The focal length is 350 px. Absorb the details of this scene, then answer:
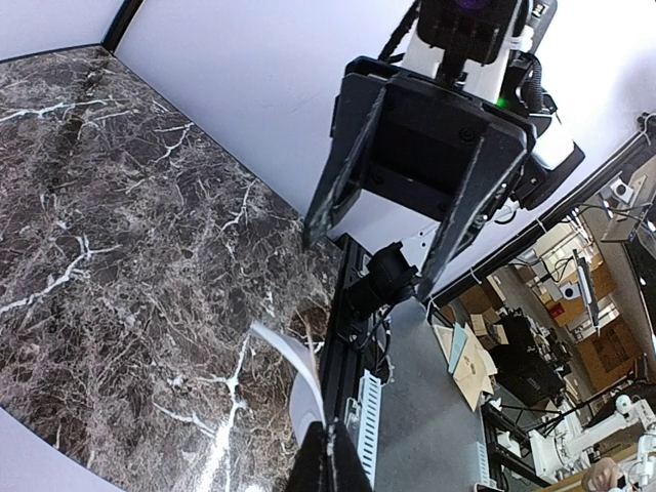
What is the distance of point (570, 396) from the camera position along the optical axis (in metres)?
3.65

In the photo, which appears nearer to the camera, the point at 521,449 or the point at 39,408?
the point at 39,408

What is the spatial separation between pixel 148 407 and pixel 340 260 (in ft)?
1.62

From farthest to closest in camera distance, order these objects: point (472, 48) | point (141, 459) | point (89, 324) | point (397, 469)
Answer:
point (397, 469)
point (89, 324)
point (141, 459)
point (472, 48)

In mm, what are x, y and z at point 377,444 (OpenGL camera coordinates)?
(85, -286, -453)

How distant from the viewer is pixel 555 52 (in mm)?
507

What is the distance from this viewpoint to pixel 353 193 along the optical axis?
172mm

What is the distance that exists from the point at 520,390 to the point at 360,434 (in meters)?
3.49

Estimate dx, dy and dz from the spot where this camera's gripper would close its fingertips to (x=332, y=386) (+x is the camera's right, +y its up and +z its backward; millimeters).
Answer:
(17, -143, -380)

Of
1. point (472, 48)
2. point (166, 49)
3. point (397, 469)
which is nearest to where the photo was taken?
point (472, 48)

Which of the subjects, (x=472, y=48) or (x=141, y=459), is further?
(x=141, y=459)

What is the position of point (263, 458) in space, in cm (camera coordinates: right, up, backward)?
(-6.0, -22.9, -33.2)

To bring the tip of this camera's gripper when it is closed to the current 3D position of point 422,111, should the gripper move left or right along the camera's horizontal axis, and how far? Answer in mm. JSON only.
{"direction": "right", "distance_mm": 43}

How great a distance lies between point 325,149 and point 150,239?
41.7cm

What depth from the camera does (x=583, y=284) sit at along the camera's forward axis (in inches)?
22.79

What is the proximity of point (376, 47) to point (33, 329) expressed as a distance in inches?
26.58

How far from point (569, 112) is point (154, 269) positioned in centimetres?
79.1

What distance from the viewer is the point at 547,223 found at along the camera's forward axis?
0.69 meters

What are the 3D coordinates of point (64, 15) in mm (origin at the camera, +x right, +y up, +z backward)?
(-472, 428, -430)

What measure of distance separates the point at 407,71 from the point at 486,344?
3.69 m

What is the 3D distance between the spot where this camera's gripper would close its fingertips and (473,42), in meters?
0.14

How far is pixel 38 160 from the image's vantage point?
0.34 metres

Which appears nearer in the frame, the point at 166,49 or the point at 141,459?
the point at 141,459

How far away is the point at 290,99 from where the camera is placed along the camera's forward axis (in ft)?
2.17

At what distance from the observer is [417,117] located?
0.15m

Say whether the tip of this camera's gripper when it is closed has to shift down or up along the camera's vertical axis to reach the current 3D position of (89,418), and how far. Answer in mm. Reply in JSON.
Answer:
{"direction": "down", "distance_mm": 95}

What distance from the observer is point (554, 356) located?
3.01 metres
